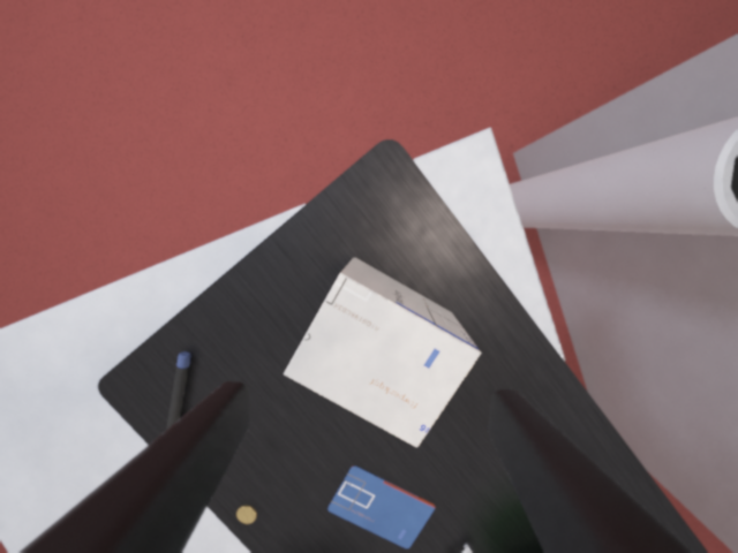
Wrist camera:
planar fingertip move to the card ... 0.8 cm to the right, 22.2 cm down
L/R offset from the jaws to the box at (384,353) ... 0.7 cm to the right
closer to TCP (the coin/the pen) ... the pen
